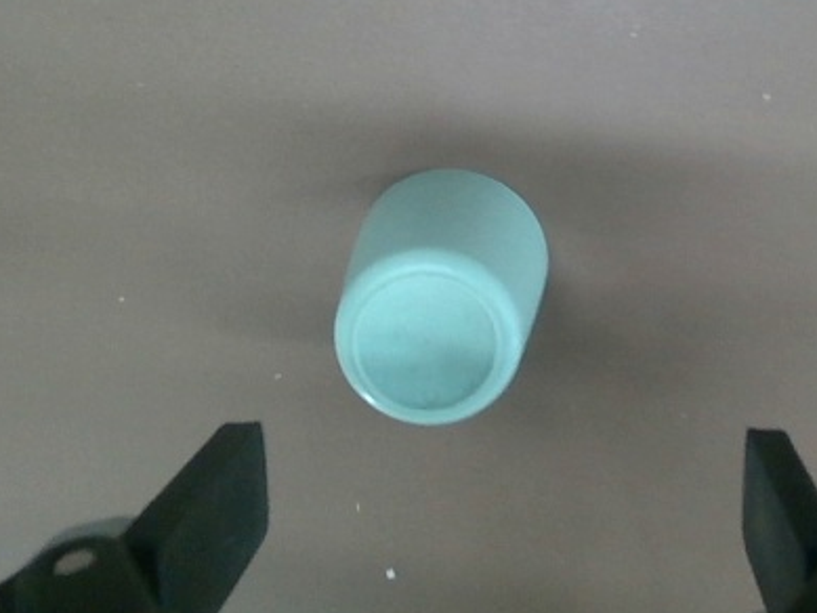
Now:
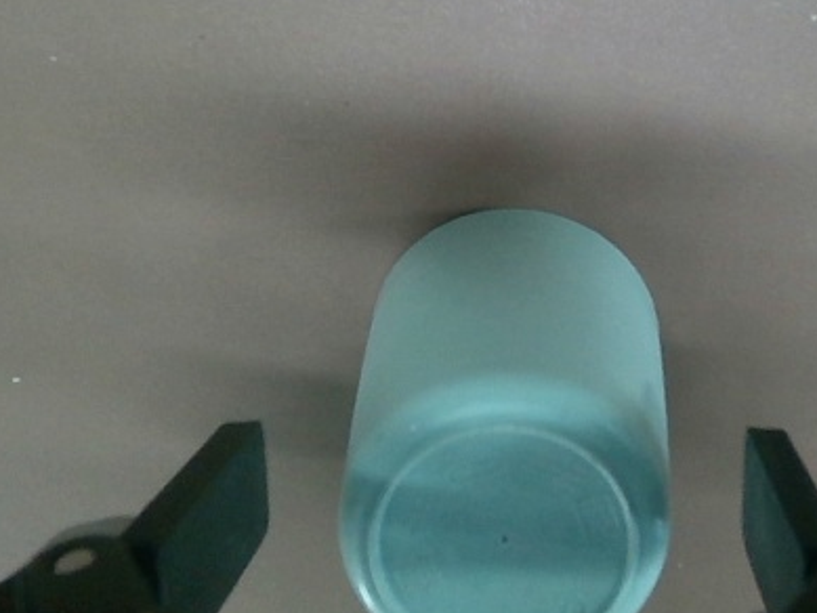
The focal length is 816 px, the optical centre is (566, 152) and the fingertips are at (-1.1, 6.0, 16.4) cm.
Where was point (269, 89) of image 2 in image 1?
[280, 97]
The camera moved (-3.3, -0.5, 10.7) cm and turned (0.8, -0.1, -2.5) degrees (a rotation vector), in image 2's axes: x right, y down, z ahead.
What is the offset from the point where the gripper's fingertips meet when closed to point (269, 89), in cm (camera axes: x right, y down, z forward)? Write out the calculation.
In image 1: (280, 97)
Lens distortion: small, but the point shifts too little to triangulate reliably
Depth ≈ 20.3 cm
Right of the camera = (x - centre x) × depth / focal length = (269 - 566) × 20.3 / 816 = -7.4 cm
Down from the camera = (y - centre y) × depth / focal length = (89 - 152) × 20.3 / 816 = -1.6 cm
Offset = (right, down, depth) - fingertips = (-7.4, -1.6, 20.3) - (-1.1, 6.0, 16.4) = (-6.3, -7.6, 3.9) cm
Between the fingers? no
